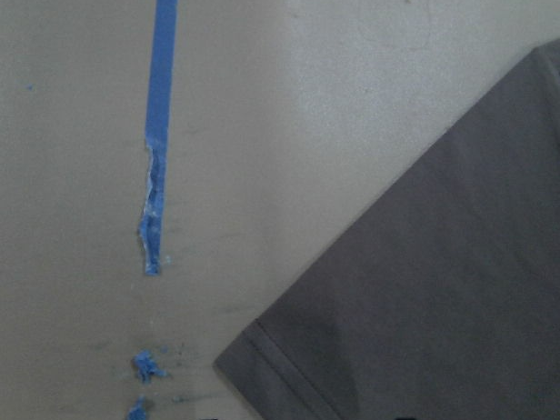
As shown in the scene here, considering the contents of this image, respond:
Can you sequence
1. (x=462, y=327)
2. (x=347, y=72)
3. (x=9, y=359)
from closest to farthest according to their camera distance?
(x=9, y=359) < (x=462, y=327) < (x=347, y=72)

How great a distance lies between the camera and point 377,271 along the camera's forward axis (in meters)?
0.185

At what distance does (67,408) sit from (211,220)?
0.090 m

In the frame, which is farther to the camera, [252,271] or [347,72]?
[347,72]

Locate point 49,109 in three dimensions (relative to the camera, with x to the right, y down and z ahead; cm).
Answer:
(-10.1, -4.4, 18.4)

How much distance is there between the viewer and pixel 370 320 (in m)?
0.180

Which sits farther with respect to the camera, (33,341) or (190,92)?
(190,92)

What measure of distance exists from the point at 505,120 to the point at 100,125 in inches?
7.55

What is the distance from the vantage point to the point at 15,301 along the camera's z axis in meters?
0.165

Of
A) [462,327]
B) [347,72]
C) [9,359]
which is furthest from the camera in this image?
[347,72]

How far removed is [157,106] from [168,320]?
0.094m

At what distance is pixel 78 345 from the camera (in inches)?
6.46

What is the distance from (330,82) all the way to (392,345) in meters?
0.123

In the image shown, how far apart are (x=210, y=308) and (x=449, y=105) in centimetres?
14.9

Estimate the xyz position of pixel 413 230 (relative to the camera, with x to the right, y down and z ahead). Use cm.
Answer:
(6.0, 0.9, 19.1)

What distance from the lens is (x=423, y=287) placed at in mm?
186

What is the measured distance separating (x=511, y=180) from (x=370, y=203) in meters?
0.071

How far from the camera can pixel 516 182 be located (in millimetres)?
202

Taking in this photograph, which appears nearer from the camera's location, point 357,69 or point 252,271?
point 252,271

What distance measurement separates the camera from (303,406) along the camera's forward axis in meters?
0.169

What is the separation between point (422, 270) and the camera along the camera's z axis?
187mm

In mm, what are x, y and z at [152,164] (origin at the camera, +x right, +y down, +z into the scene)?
(-56, -20, 184)

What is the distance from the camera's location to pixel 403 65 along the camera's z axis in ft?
0.691
